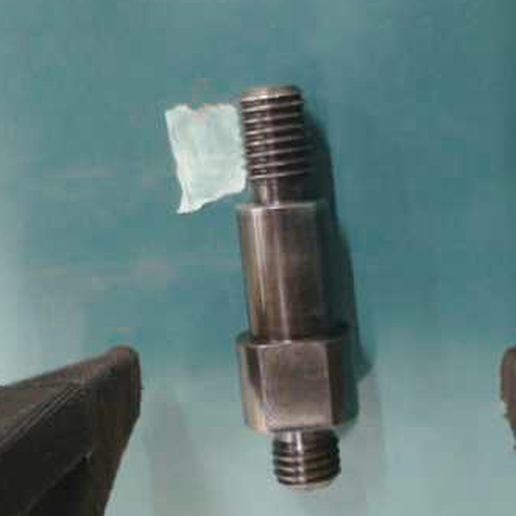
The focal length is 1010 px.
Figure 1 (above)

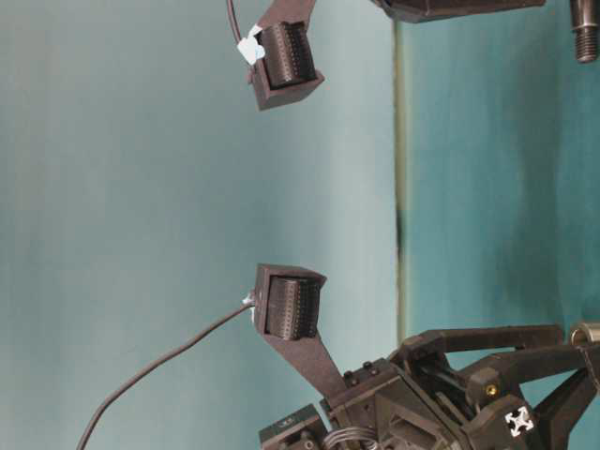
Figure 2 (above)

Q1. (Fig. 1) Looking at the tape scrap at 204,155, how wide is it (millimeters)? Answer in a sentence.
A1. The width of the tape scrap at 204,155 is 12 mm.

